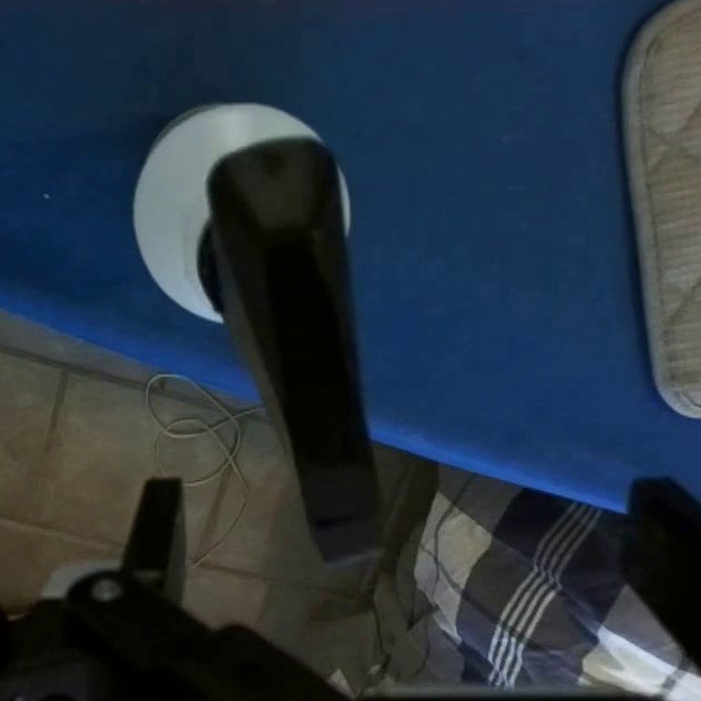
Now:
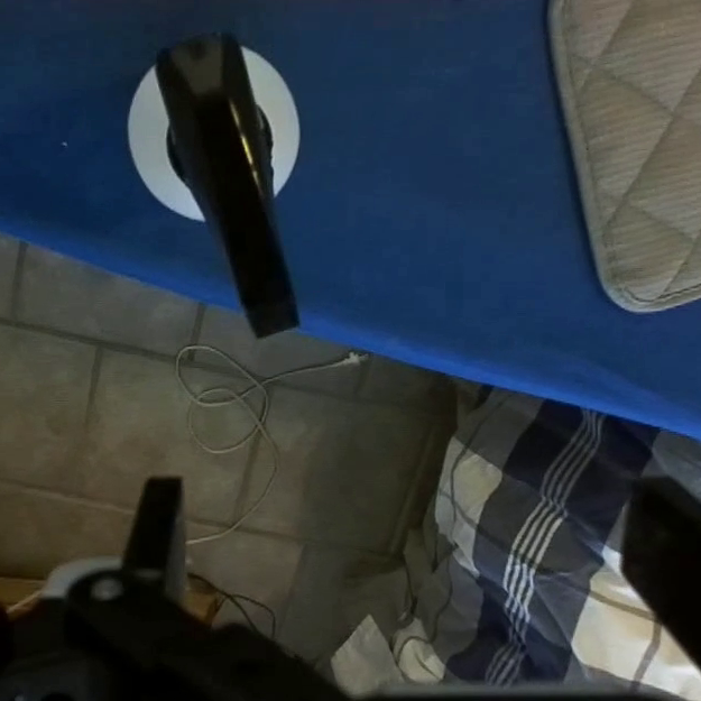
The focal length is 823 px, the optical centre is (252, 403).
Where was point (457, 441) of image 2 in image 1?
[442, 497]
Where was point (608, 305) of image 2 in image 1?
[662, 409]
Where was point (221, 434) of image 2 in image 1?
[189, 466]
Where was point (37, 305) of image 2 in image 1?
[0, 323]
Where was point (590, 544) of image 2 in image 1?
[585, 622]
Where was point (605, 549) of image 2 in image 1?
[601, 629]
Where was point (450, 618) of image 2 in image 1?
[426, 681]
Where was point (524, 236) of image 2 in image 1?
[574, 328]
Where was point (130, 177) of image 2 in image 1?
[128, 248]
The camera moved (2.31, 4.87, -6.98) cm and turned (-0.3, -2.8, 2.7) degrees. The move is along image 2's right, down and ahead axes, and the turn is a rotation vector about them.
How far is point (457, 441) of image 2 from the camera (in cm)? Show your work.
Same point in image 1: (442, 497)
Lens distortion: small
With the camera's turn undone = (442, 497) rotated by (0.3, 2.8, -2.7) degrees = (489, 484)
Parallax in y = 484 - 441 = 43 px
Pixels from centre = 484 - 403 = 81 px
Depth = (focal length * move down - pixels from centre * move ahead) / parallax = (823 * 4.87 - 81 * (-6.98)) / 43 = (4008.01 - (-565.38)) / 43 = 4573.39 / 43 = 106.4 cm
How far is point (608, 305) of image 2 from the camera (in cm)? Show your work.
Same point in image 1: (662, 409)
Lens distortion: small
With the camera's turn undone = (662, 409) rotated by (0.3, 2.8, -2.7) degrees = (713, 384)
Parallax in x = 713 - 608 = 105 px
Pixels from centre = 713 - 252 = 461 px
Depth = (focal length * move right - pixels from centre * move ahead) / parallax = (823 * 2.31 - 461 * (-6.98)) / 105 = (1901.13 - (-3217.78)) / 105 = 5118.91 / 105 = 48.8 cm
